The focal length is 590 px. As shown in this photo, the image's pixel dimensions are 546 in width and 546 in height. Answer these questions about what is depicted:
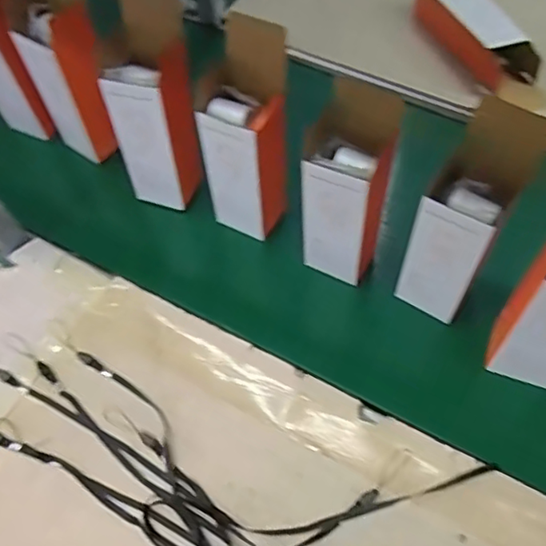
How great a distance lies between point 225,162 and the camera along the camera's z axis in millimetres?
599

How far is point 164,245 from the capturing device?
0.75m

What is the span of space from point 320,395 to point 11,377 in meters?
0.31

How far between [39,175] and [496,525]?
0.71 meters

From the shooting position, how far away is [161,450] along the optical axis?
554 millimetres

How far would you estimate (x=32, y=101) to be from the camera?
0.73 metres

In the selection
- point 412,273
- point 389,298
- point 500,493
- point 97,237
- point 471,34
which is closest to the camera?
point 500,493

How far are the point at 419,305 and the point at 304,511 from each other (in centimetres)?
23.0

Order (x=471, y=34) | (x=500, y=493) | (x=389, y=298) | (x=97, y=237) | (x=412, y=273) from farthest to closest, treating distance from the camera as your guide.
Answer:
(x=97, y=237) > (x=471, y=34) > (x=389, y=298) > (x=412, y=273) > (x=500, y=493)

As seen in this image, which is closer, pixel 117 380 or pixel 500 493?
pixel 500 493

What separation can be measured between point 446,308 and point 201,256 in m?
0.30

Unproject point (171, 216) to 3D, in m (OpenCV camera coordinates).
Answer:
(-0.125, -0.070, 0.729)

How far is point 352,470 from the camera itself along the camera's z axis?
1.765 feet

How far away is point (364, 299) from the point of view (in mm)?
661

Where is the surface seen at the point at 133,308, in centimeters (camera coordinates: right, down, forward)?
(-15.0, 3.8, 63.9)

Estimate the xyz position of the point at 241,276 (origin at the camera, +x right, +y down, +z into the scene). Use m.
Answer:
(-0.038, 0.005, 0.717)

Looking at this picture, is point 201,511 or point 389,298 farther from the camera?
point 389,298

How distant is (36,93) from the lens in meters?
0.72

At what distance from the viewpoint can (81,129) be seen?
28.51 inches

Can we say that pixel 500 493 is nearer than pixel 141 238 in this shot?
Yes

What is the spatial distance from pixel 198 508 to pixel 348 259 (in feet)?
0.91

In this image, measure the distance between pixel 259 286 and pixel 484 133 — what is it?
1.093 ft

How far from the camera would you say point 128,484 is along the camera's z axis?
1.770 ft
